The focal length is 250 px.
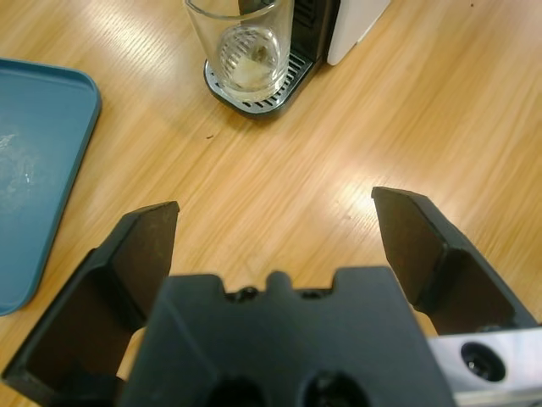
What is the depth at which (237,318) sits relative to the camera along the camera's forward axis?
49mm

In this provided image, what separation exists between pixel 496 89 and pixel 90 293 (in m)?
0.360

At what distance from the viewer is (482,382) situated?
0.042 meters

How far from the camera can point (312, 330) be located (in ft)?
0.152

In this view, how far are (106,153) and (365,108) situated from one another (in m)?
0.256

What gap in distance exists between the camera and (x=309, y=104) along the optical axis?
24.8 centimetres

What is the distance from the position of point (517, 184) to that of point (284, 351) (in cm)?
30.1

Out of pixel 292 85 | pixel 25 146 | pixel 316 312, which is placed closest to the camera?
pixel 316 312

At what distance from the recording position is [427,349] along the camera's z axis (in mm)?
43

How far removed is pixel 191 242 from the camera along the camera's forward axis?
0.230 m

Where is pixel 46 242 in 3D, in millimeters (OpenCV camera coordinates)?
(-206, 21, 222)

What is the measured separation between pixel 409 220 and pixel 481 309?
1.41 inches

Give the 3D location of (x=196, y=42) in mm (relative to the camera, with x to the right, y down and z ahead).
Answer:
(-83, -183, 259)

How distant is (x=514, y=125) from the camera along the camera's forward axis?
0.794ft

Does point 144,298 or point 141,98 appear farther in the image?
point 141,98

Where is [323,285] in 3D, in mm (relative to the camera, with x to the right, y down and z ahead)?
(42, 59, 225)

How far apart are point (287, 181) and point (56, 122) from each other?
237mm

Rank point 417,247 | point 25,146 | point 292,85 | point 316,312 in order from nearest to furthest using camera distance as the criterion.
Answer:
point 316,312 < point 417,247 < point 292,85 < point 25,146

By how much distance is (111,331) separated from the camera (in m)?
0.075

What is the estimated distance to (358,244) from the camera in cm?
22.8

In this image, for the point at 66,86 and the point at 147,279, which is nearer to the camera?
the point at 147,279

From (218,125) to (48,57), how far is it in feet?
0.670
